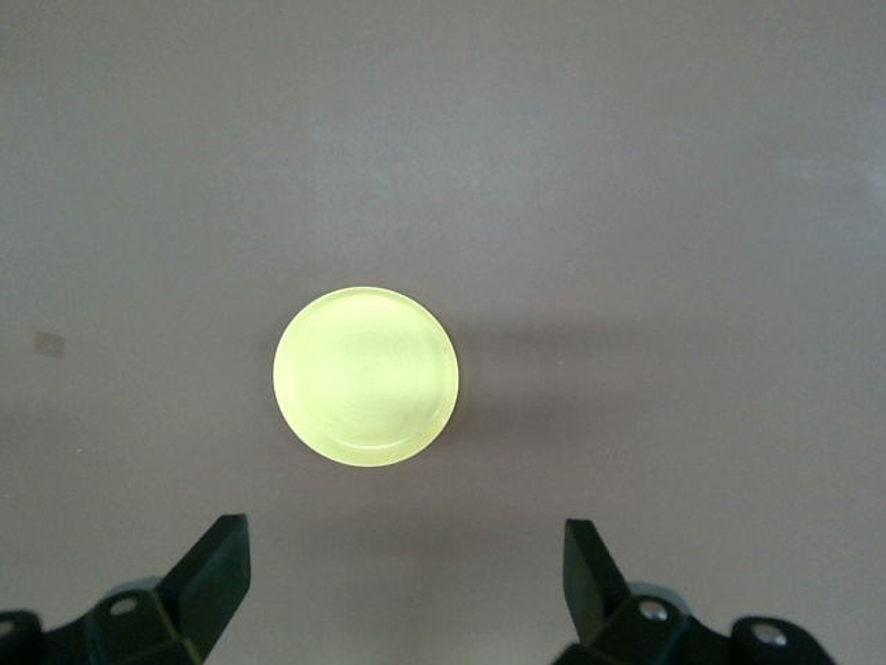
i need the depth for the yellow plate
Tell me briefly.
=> The camera depth at the yellow plate is 54.9 cm.
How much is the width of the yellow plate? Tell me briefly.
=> The breadth of the yellow plate is about 18.6 cm.
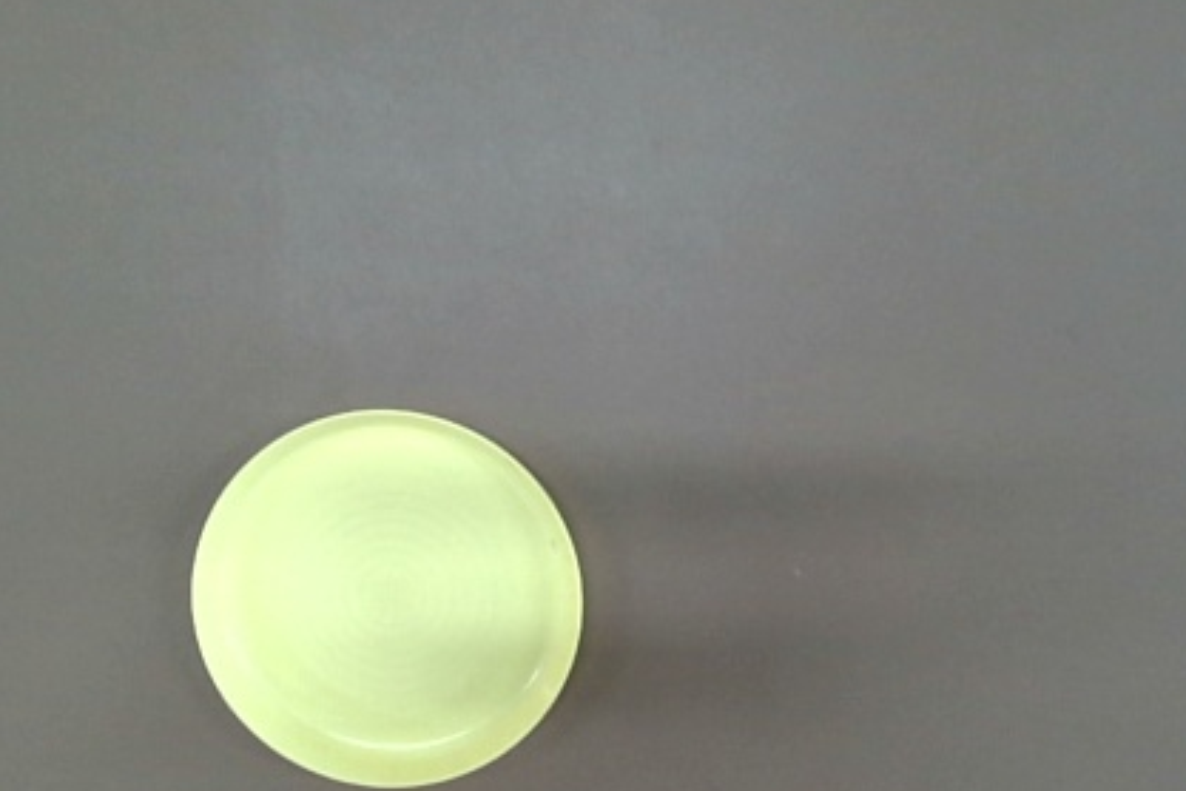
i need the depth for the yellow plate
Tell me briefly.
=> The camera depth at the yellow plate is 53.6 cm.
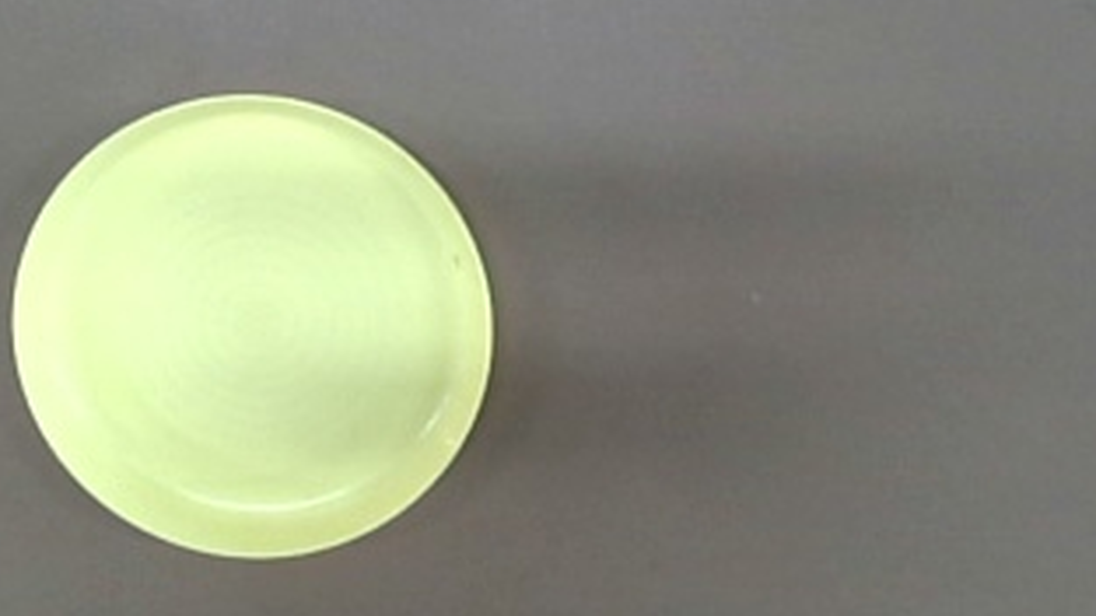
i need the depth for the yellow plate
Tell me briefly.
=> The camera depth at the yellow plate is 53.7 cm.
